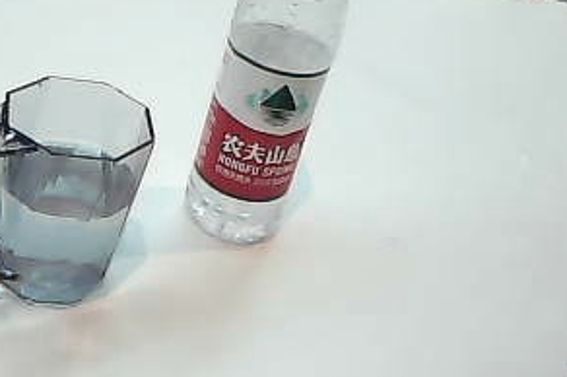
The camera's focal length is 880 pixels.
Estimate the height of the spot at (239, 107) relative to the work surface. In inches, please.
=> 3.7in
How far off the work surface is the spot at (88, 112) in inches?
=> 3.7in
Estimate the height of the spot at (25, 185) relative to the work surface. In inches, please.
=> 3.0in
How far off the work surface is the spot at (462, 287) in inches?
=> 0.0in
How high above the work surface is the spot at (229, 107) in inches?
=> 3.5in
